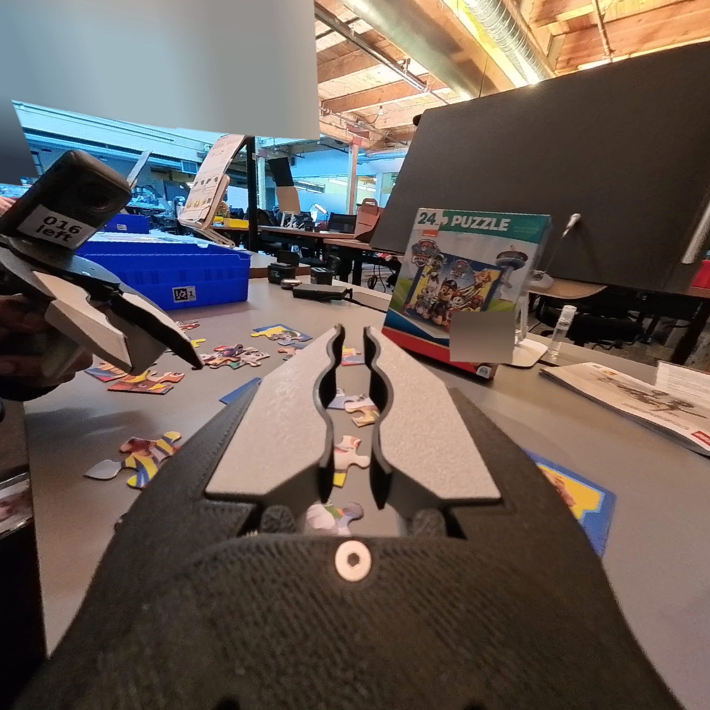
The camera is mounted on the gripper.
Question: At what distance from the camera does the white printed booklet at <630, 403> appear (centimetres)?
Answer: Approximately 37.3 cm

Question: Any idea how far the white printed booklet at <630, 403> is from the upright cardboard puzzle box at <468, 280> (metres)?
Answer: Approximately 0.252 m

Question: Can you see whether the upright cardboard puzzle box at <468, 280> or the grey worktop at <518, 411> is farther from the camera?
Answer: The upright cardboard puzzle box

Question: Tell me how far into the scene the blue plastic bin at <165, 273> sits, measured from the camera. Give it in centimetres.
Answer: Approximately 53.7 cm

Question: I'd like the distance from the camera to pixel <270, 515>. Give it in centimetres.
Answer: Approximately 5.9 cm

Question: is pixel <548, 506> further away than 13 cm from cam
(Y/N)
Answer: N

